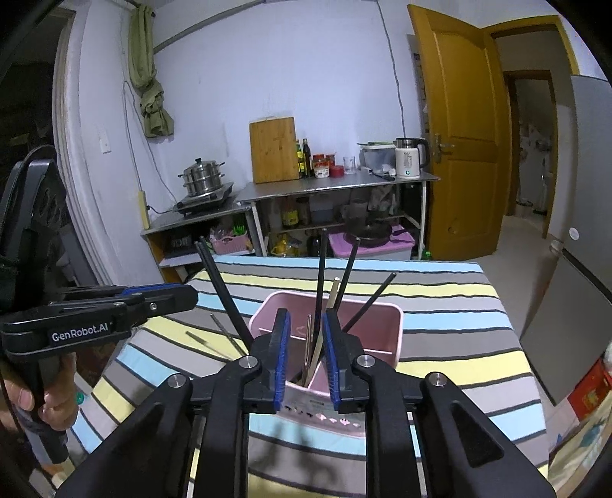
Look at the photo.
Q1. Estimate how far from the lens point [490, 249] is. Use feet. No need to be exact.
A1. 5 ft

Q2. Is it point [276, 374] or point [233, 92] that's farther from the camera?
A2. Point [233, 92]

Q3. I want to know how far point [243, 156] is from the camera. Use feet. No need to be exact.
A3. 5 ft

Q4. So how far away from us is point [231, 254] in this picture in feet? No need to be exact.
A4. 4 ft

